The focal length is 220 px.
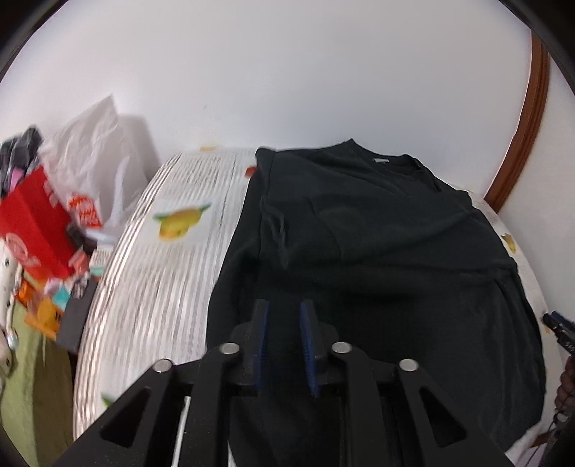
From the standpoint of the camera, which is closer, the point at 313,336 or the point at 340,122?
the point at 313,336

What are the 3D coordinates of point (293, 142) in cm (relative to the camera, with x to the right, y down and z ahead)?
(2.0, -21.4, 40.9)

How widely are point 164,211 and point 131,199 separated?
191 mm

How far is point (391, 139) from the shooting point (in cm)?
39.7

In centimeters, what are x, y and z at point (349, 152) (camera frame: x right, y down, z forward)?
(12.8, -18.6, 38.9)

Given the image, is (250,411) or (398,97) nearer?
(250,411)

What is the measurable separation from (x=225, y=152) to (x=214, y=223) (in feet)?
0.669

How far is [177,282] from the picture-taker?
20.5 centimetres

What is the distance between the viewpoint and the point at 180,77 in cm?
28.5

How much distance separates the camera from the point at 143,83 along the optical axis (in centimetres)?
27.4

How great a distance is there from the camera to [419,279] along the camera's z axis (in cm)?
22.7

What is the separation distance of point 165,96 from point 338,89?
33.1 cm

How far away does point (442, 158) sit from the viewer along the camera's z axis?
41.4cm

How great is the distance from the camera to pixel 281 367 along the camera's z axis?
0.505ft

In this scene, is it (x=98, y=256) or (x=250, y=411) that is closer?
(x=250, y=411)

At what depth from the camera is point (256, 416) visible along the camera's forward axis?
0.127 m

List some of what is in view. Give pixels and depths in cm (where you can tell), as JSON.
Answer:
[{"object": "black shirt", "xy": [377, 251], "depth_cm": 24.0}, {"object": "white wall", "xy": [287, 72], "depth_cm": 30.2}, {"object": "white plastic bag", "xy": [96, 161]}, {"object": "bench", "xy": [172, 272], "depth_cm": 21.2}, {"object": "red box", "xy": [34, 223]}]

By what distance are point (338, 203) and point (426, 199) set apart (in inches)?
8.67
